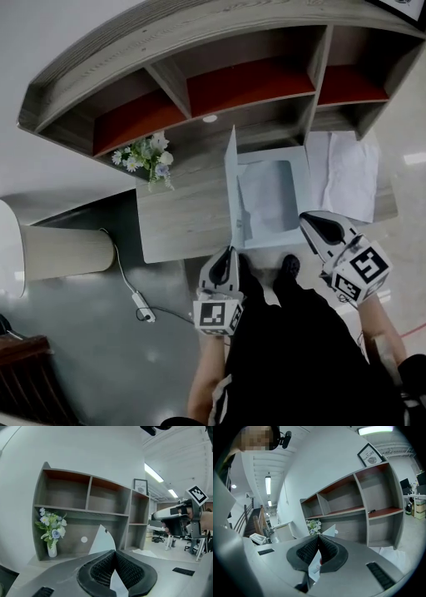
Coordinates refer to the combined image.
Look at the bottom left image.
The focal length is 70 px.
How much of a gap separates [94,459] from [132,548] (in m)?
0.923

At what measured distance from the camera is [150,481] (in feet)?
8.791

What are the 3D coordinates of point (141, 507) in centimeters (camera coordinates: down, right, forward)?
(-4.8, 38.4, 65.3)

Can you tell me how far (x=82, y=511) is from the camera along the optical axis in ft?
1.260

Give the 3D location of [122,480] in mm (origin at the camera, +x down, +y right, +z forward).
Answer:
(-305, 148, 607)

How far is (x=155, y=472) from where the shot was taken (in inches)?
60.05

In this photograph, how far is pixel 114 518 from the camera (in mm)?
571

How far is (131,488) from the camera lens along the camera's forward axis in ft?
1.591

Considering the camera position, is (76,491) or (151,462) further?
(151,462)

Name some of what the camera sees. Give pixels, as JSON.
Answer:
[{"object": "lid", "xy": [101, 540]}]

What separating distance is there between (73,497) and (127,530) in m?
0.473

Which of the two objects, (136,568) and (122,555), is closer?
(136,568)

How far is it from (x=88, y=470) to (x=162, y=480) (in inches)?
99.89

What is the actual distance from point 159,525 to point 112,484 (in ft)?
8.612

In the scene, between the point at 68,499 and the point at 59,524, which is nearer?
the point at 59,524

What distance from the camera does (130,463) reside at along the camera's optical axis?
0.654 metres

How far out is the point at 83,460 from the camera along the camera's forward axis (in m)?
0.478

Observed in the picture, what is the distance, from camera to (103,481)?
1.437 ft
